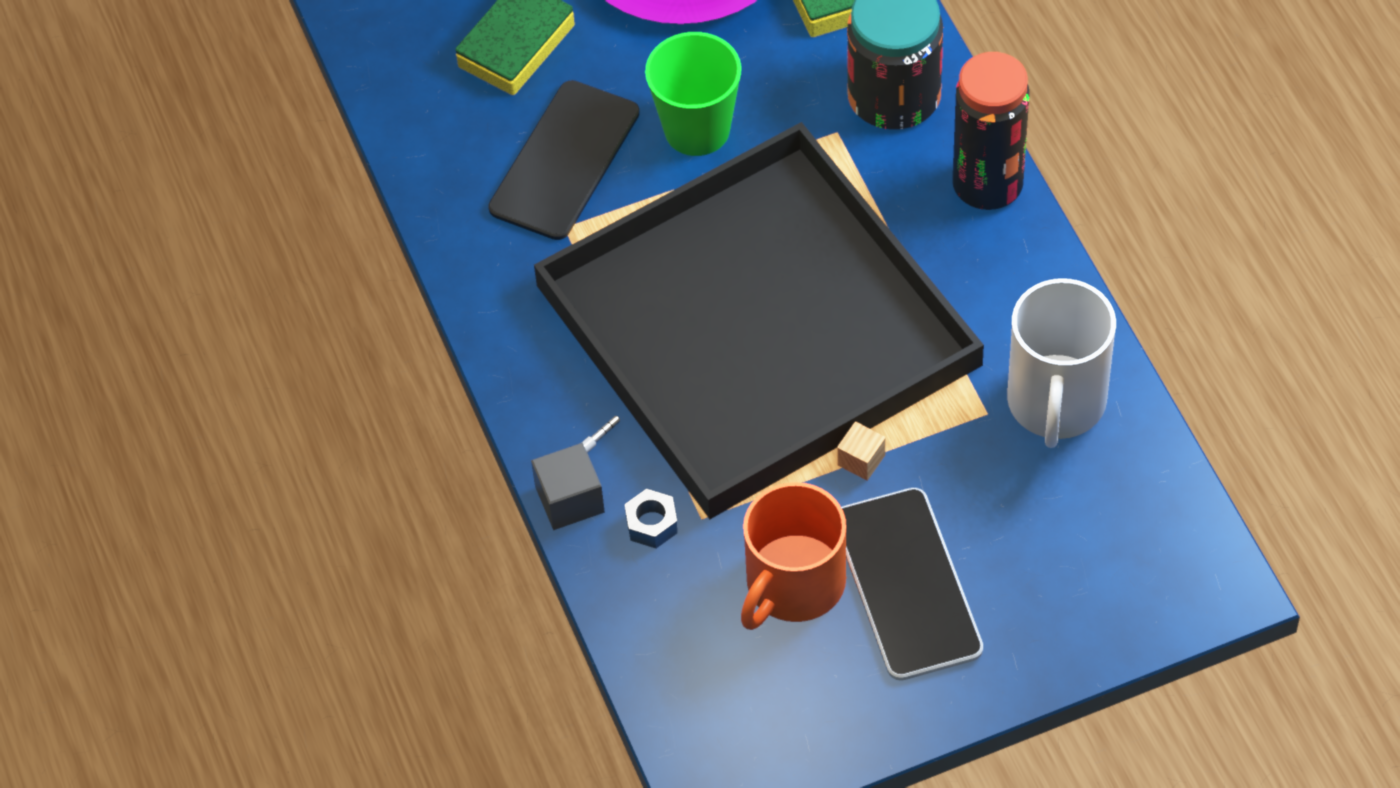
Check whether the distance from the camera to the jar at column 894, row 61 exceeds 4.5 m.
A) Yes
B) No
B
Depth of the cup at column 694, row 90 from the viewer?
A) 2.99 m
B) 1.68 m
A
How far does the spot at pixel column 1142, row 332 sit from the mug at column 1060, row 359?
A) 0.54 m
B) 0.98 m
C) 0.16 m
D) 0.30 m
B
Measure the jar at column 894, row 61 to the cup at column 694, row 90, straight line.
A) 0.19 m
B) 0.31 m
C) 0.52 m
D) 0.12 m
A
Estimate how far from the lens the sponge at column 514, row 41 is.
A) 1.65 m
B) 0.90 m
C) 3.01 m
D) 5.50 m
C
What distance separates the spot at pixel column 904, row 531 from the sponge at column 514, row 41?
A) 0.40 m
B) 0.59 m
B
